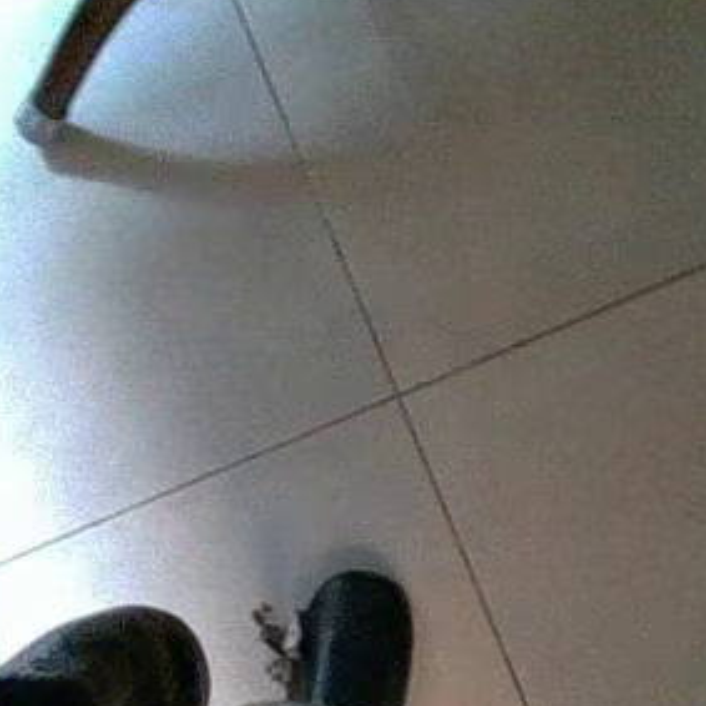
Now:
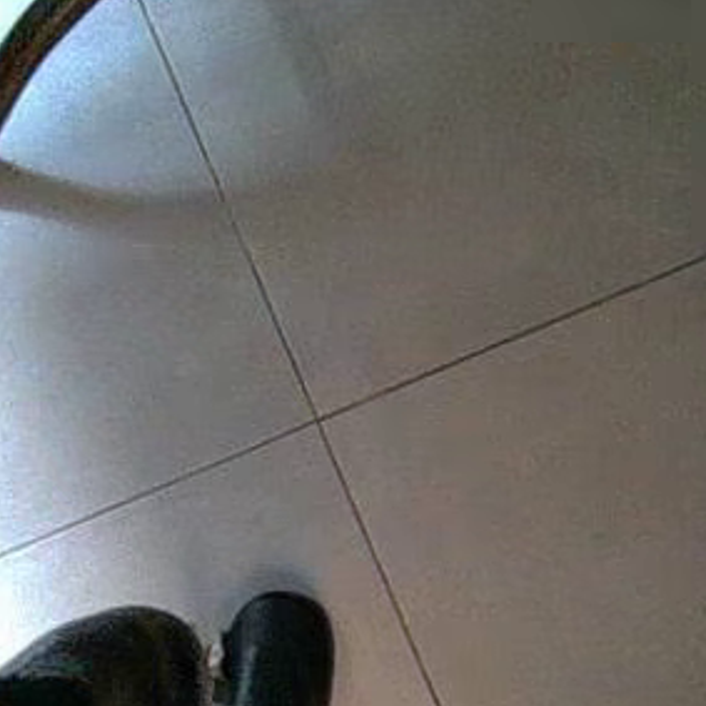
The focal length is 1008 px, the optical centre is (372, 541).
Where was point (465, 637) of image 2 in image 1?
[547, 620]
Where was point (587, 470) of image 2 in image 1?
[679, 447]
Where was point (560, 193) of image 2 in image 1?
[656, 154]
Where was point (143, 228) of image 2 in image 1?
[219, 195]
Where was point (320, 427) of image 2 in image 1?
[401, 402]
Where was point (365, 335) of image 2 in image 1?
[448, 306]
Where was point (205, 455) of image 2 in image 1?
[282, 430]
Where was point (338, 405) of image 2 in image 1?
[419, 379]
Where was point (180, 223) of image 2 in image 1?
[257, 190]
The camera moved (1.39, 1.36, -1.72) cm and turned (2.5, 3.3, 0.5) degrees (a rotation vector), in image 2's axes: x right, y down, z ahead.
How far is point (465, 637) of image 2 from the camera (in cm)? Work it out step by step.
Same point in image 1: (547, 620)
Lens distortion: small
Corrected for the turn = (547, 620) rotated by (-2.5, -3.3, -0.5) degrees = (489, 662)
Shift in y = 662 - 637 = 25 px
Pixels from centre = 662 - 541 = 121 px
Depth = (focal length × move down - pixels from centre × move ahead) / shift = (1008 × 1.36 - 121 × (-1.72)) / 25 = (1370.88 - (-208.12)) / 25 = 1579 / 25 = 63.2 cm
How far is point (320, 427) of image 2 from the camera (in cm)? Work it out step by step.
Same point in image 1: (401, 402)
Lens distortion: small
Corrected for the turn = (401, 402) rotated by (-2.5, -3.3, -0.5) degrees = (342, 447)
Shift in x = 342 - 320 = 22 px
Pixels from centre = 342 - 372 = -30 px
Depth = (focal length × move right - pixels from centre × move ahead) / shift = (1008 × 1.39 - (-30) × (-1.72)) / 22 = (1401.12 - 51.6) / 22 = 1349.52 / 22 = 61.3 cm
